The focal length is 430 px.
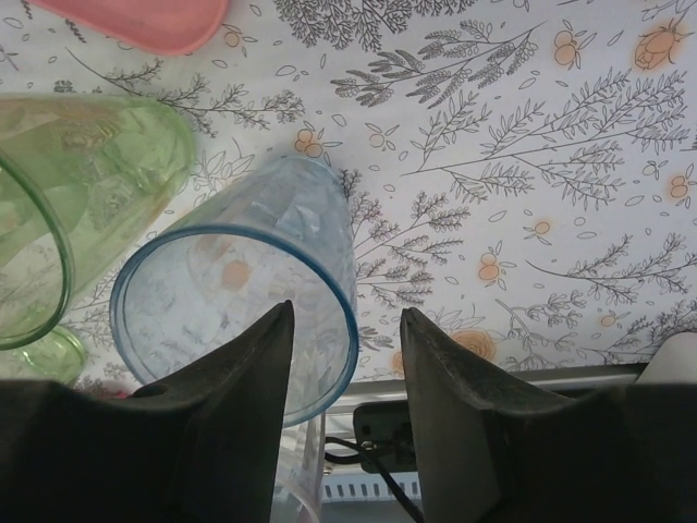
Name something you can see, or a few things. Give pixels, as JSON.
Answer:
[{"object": "blue glass", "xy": [235, 316]}]

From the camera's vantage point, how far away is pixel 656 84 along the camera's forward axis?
0.225m

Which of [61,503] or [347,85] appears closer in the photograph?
[61,503]

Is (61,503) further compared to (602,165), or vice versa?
(602,165)

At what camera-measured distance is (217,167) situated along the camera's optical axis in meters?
0.258

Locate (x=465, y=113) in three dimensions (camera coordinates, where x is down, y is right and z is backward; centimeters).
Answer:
(-8.1, 6.4, -23.7)

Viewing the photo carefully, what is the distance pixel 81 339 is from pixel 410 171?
274mm

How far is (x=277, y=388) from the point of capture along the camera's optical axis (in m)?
0.110

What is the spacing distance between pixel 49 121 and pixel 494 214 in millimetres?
226

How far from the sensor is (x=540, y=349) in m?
0.306

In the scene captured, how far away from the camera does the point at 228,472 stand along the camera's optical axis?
7.0 centimetres

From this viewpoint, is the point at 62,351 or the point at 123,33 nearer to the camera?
the point at 123,33

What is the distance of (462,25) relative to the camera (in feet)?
0.715

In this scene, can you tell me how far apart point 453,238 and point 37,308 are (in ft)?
0.707

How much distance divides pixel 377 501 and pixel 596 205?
316mm

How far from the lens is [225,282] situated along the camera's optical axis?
0.195 meters

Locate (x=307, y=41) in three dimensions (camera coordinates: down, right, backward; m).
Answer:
(-0.115, -0.023, -0.225)

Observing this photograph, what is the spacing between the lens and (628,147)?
0.241 meters
